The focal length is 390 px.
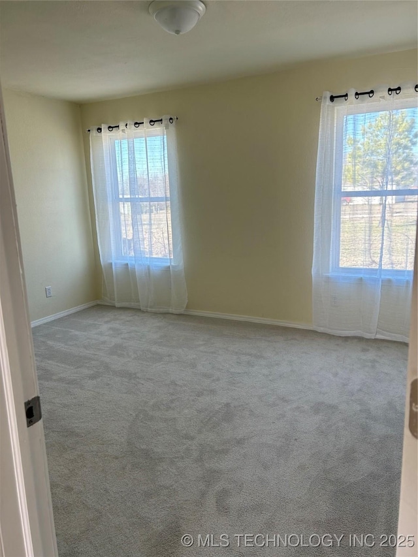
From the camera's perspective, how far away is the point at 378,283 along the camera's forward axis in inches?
136

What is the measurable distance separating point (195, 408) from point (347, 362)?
1.37m

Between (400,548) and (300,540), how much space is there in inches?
45.4

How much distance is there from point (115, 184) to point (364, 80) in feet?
9.27

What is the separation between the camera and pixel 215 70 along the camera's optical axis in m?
3.52

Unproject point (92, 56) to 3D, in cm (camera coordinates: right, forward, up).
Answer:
(-90, 300, 172)

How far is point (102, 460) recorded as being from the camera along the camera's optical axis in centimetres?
205

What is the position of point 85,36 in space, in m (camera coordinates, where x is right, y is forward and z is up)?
(-0.84, 2.62, 1.64)

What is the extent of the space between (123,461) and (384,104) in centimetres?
331

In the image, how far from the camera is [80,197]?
4.82 metres

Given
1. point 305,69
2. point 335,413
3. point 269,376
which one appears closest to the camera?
point 335,413

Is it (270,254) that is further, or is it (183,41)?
(270,254)

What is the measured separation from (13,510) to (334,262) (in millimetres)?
3387

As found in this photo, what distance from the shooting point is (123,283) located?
15.9 feet

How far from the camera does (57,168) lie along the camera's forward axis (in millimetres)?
4484

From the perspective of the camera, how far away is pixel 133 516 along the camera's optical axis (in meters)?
1.69

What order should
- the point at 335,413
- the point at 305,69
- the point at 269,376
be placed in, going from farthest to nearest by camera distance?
1. the point at 305,69
2. the point at 269,376
3. the point at 335,413

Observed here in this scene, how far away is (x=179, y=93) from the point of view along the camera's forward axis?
4117 mm

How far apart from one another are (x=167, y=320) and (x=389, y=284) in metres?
2.30

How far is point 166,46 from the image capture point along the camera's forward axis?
113 inches

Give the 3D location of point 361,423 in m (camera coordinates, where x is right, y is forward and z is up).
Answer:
(0.91, 2.30, -0.86)

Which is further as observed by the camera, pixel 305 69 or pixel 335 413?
pixel 305 69

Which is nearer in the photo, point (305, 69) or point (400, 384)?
point (400, 384)
